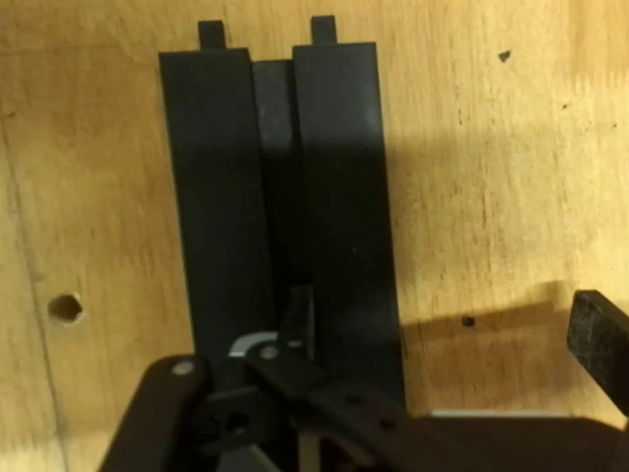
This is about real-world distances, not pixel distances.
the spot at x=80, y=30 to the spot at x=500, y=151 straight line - 14.1 centimetres
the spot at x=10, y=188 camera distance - 15.7 centimetres
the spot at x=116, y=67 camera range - 15.6 centimetres
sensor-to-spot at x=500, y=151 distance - 16.3 centimetres
